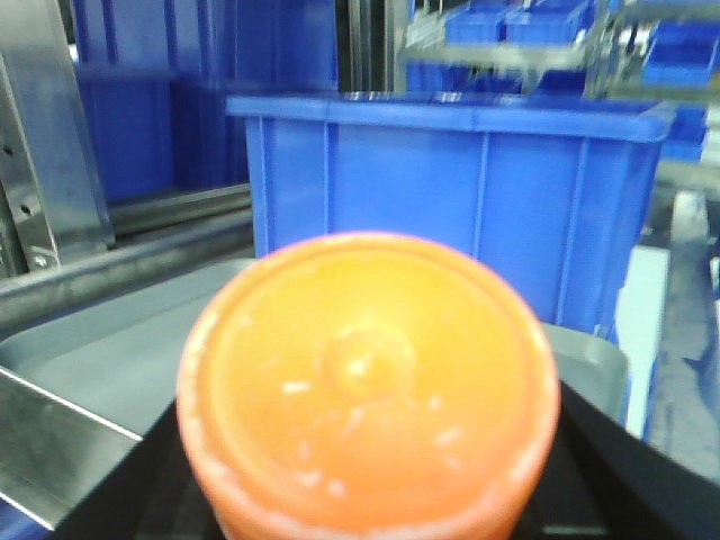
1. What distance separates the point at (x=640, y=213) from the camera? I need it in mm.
390 mm
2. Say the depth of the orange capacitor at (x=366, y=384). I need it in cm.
8.1 cm
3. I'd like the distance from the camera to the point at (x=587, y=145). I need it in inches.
14.3 in
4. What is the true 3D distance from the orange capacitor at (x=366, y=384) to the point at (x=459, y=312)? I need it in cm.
1.9 cm
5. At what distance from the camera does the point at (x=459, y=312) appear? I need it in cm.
8.8 cm
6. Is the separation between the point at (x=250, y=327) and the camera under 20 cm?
yes
